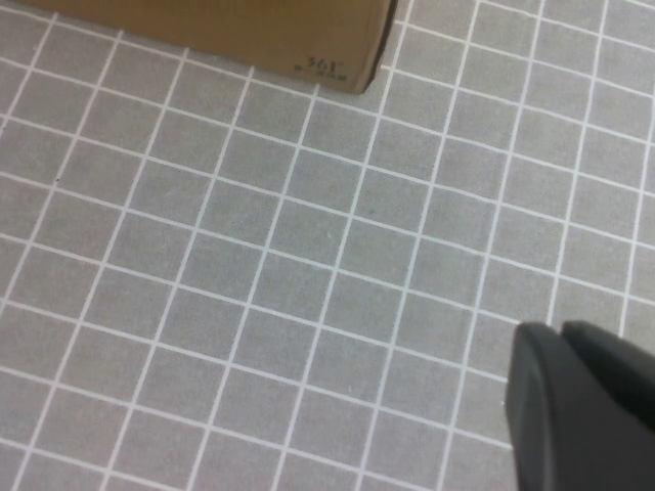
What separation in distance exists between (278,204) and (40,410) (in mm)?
194

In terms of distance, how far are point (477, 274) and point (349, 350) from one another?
0.332 ft

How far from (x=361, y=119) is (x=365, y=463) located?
0.763ft

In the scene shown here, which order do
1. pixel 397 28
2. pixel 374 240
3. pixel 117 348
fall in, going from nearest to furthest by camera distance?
pixel 117 348
pixel 374 240
pixel 397 28

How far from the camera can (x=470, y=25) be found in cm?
46.7

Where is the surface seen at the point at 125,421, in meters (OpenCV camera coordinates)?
(-0.116, 0.101, 0.373)

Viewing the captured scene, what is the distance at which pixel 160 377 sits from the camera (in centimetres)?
38.1

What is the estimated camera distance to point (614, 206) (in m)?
0.435

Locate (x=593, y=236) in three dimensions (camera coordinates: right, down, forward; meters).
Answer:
(0.189, -0.012, 0.428)

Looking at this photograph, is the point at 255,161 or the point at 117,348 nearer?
the point at 117,348

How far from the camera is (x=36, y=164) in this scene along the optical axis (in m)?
0.411

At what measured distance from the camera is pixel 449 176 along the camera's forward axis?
432 mm

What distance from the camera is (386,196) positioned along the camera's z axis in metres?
0.424

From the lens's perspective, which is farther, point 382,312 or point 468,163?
point 468,163

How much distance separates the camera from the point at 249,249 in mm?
407

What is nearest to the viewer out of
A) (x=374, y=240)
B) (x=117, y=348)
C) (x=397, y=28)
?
(x=117, y=348)

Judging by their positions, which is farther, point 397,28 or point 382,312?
point 397,28

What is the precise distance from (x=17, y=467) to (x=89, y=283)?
114 millimetres

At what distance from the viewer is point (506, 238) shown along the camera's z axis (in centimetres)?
42.3

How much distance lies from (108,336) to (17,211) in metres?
0.103

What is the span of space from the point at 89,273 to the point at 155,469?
0.128 meters

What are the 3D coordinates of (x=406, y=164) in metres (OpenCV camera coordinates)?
(0.062, -0.063, 0.432)

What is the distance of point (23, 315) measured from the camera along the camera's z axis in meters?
0.385
